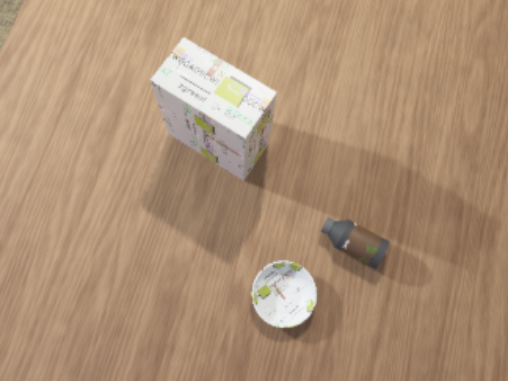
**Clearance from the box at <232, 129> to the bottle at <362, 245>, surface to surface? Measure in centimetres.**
17

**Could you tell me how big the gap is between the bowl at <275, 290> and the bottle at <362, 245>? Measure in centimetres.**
7

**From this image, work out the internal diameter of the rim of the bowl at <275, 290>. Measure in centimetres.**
11

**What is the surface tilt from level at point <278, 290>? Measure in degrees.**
0

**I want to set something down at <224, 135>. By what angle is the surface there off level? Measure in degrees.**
89

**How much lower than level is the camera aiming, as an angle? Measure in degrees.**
76

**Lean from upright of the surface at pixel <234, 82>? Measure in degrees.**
90

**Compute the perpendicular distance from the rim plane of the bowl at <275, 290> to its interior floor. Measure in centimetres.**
3

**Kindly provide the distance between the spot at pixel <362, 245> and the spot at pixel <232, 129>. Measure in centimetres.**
33

